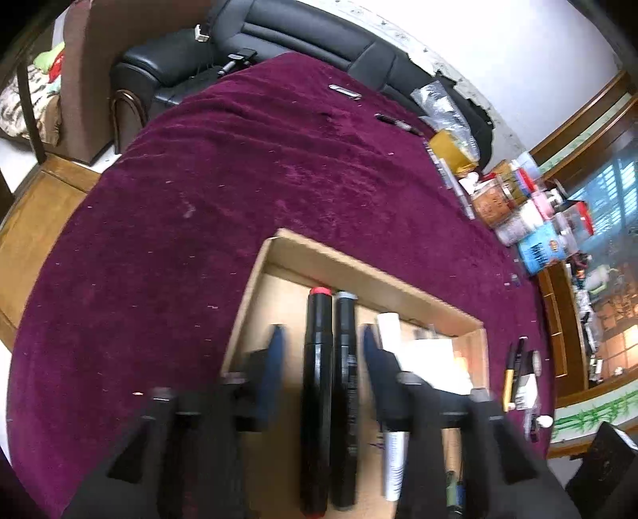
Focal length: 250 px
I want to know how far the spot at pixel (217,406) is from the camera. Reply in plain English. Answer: Roughly 6.5cm.
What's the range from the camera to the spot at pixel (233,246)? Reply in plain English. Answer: Close to 14.7cm.
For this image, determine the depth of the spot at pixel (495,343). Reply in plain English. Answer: It's roughly 26.0cm from the lens.
